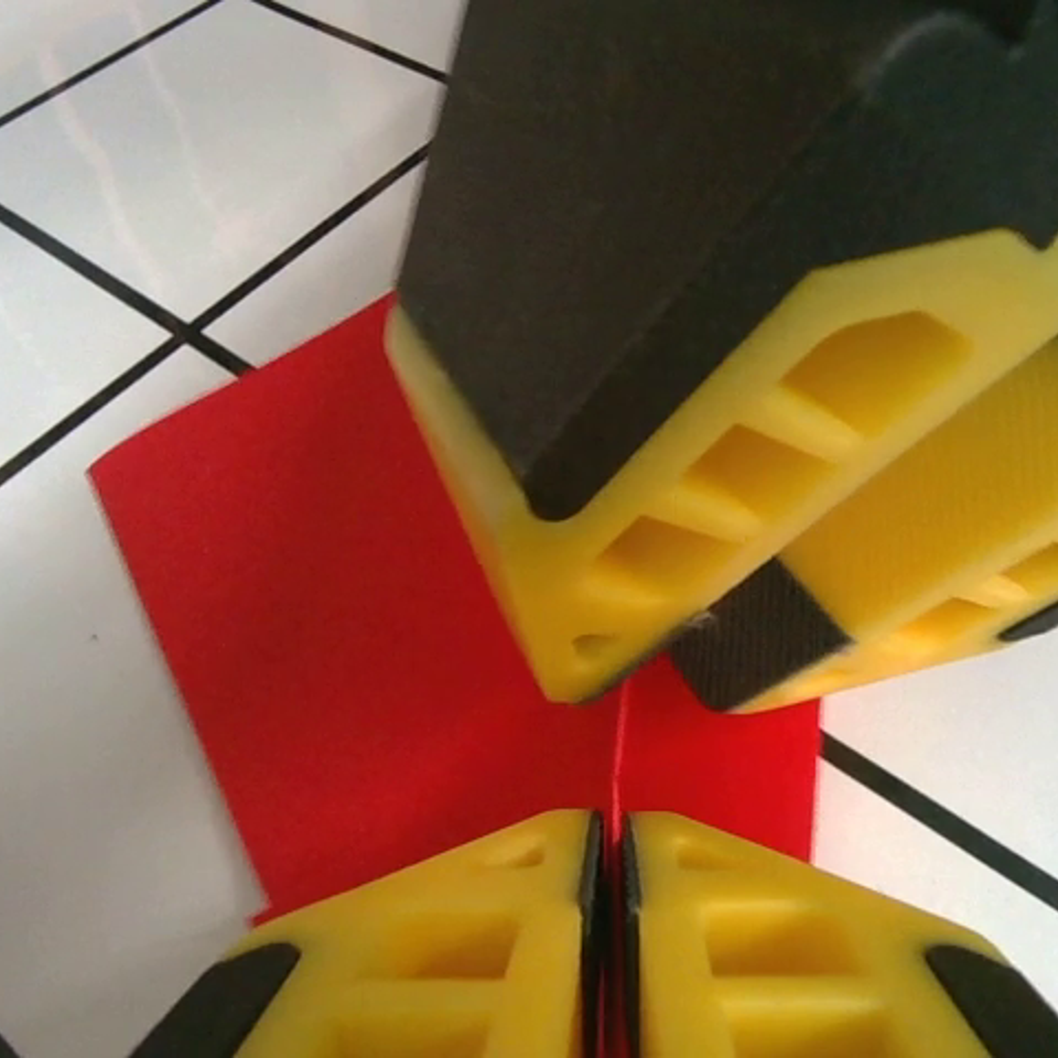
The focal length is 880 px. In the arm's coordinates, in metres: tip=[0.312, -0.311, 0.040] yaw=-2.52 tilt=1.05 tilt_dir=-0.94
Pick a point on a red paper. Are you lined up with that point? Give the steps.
Red paper: pixel (375, 726)
Where the gripper would land if lowered vertically: (616, 909)
Error right in the image ≈ -0.037 m
Error up in the image ≈ 0.026 m
Image right, in the arm's axes = (cos(yaw), sin(yaw)) = (cos(-2.52), sin(-2.52)) = (-0.813, -0.582)
Image up, in the arm's axes = (-sin(yaw), cos(yaw)) = (0.582, -0.813)
Move = error right × image right + error up × image up = -0.037 × (-0.813, -0.582) + 0.026 × (0.582, -0.813) = (0.045, 0.000) m
Target = tip + move = (0.312, -0.311) + (0.045, 0.000) = (0.357, -0.311) m
Distance to move = √(0.045² + 0.000²) = 0.045 m
Lined up (within 0.02 m)? 0.045 ≥ 0.02, so no
